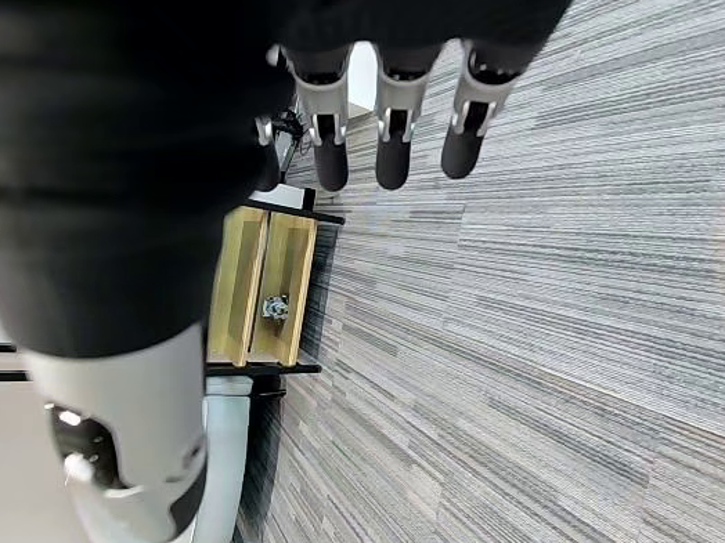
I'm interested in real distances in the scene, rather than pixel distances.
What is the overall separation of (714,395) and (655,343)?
0.270 feet

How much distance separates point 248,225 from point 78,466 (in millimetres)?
1294

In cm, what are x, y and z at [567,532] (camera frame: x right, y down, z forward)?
(28.8, 37.0, 64.9)

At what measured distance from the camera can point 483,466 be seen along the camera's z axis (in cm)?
78.4

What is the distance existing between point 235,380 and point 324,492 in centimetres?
52.2

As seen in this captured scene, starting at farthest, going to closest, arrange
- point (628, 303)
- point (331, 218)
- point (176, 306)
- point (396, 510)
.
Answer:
point (331, 218), point (396, 510), point (628, 303), point (176, 306)

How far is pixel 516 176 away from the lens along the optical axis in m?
0.804

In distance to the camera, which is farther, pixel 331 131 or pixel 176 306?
pixel 331 131

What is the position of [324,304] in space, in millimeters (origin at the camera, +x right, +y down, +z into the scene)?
(-116, 102, 1309)

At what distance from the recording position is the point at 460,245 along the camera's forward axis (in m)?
0.896

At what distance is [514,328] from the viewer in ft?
2.535

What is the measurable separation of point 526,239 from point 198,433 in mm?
765

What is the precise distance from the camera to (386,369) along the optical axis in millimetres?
1030

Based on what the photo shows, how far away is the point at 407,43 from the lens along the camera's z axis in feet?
0.235

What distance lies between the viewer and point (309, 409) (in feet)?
4.258

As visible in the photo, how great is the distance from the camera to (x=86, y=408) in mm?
59

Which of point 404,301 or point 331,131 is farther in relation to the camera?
point 404,301

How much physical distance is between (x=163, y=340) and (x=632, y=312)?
0.684 meters

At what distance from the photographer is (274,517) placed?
4.587 ft

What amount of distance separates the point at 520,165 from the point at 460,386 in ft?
1.378

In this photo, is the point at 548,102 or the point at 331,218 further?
the point at 331,218

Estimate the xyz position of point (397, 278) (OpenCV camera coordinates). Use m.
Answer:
(0.082, 0.017, 1.043)

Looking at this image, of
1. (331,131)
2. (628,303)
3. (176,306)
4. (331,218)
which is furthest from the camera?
(331,218)
